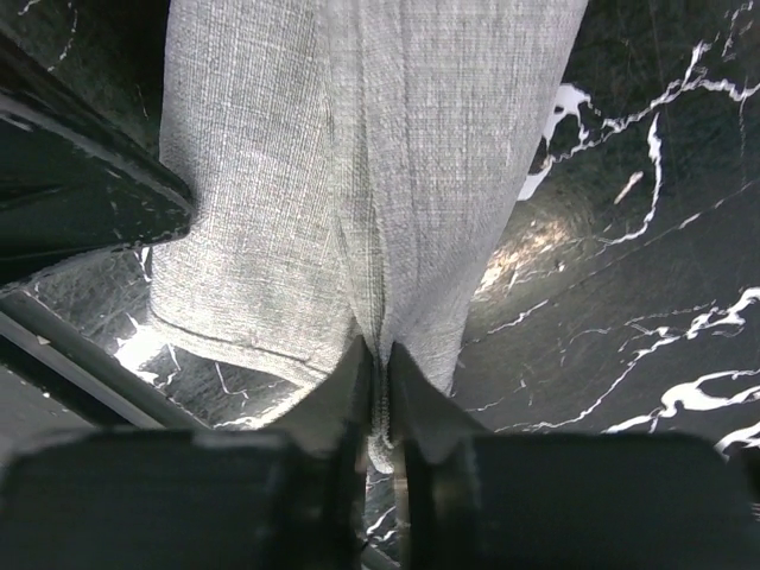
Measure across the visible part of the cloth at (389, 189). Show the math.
Physical size ~ 9.8 cm
Endpoints: (182, 177), (516, 197)
Size in pixels = sqrt((516 - 182)**2 + (197 - 177)**2) = 335 px
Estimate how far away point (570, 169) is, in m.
0.14
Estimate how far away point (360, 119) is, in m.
0.11
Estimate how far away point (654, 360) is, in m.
0.18
